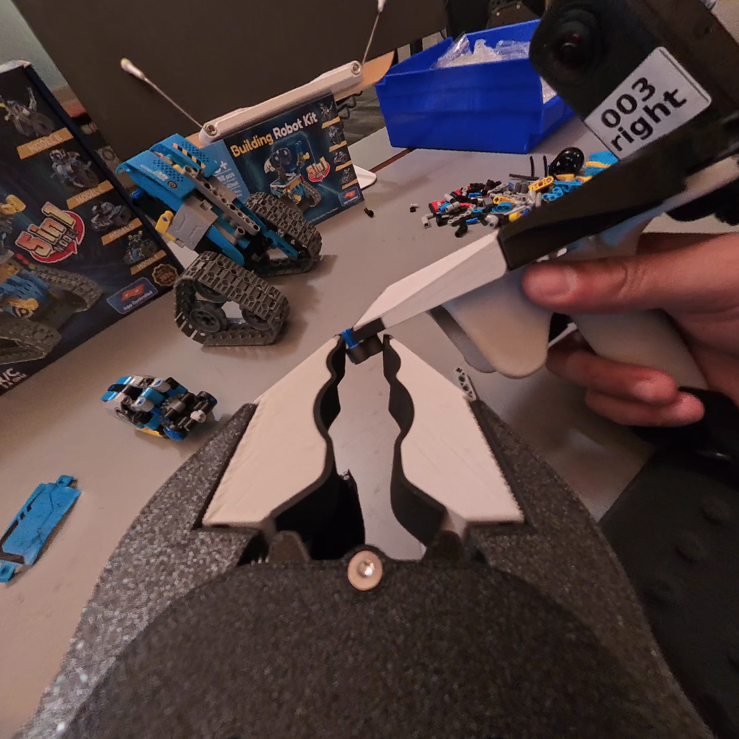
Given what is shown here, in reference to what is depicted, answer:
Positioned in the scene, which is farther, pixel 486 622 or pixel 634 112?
pixel 634 112

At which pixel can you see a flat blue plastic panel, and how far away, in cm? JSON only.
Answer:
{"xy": [38, 520], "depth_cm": 22.5}

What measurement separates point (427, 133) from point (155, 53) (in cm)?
37.5

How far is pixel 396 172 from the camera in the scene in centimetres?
50.2

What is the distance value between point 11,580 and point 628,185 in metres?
0.402

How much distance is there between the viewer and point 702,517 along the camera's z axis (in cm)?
13.2

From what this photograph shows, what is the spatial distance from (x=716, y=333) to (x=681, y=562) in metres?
0.092

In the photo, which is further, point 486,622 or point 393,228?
point 393,228

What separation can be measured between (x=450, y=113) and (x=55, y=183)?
1.635 feet

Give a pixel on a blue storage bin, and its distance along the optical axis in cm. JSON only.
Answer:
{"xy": [460, 100], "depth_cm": 43.6}

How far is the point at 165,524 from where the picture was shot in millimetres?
62

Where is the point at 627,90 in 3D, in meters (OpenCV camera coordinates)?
(0.111, -0.120, 0.133)

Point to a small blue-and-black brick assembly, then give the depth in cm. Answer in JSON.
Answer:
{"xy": [157, 406], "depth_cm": 23.6}

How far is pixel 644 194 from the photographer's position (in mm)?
96

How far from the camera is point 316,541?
177mm

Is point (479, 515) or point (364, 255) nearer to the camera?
point (479, 515)

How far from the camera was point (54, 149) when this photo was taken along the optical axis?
0.296 metres

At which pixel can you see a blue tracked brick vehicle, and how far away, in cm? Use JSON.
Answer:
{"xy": [224, 244], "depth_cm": 28.0}

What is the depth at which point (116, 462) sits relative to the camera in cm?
25.8

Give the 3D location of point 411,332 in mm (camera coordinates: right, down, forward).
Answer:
(36, -32, 270)

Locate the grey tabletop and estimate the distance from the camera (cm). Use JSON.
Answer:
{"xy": [380, 256], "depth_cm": 35.8}

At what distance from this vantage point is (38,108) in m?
0.279
